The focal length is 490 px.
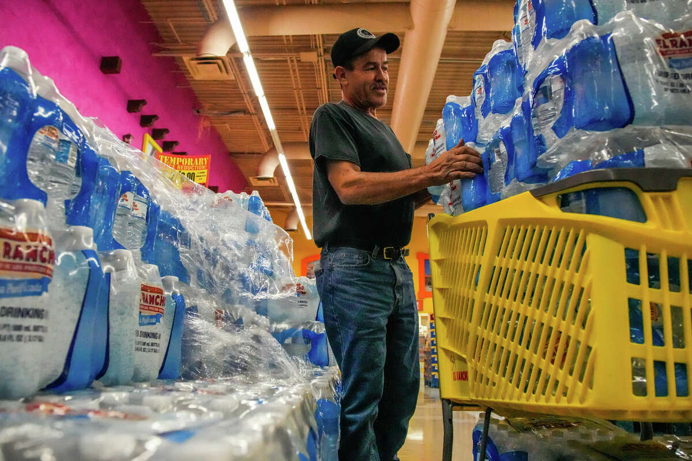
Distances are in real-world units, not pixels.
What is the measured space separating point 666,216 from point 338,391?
6.09 ft

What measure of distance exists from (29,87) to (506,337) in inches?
43.4

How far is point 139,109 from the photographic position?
6.32m

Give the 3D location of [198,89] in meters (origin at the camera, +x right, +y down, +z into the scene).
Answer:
(-2.65, -2.54, 8.76)

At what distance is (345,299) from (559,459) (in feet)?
2.45

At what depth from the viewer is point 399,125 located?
7562 mm

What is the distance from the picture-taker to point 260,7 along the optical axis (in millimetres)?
6227

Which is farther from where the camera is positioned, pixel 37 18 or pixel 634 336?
pixel 37 18

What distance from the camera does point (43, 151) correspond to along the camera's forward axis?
0.99 meters

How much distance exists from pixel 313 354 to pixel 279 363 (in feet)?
3.86

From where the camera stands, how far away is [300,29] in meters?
6.14

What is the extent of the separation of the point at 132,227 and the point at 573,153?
1238mm

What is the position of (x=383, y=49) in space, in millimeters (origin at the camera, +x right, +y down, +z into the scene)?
(145, -706, 1898)

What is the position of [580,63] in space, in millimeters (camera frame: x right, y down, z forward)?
(472, -337, 982)

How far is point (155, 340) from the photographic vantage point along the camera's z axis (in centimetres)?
128

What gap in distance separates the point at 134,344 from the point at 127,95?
19.3ft

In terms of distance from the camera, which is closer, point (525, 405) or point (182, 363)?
point (525, 405)

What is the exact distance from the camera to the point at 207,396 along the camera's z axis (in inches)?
38.0

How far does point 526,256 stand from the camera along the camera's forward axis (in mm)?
1004

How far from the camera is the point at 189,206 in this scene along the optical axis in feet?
7.15

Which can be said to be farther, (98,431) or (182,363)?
(182,363)

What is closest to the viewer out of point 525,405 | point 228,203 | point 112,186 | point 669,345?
point 669,345

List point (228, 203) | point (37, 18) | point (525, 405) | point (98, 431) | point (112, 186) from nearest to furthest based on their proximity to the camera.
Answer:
point (98, 431)
point (525, 405)
point (112, 186)
point (228, 203)
point (37, 18)
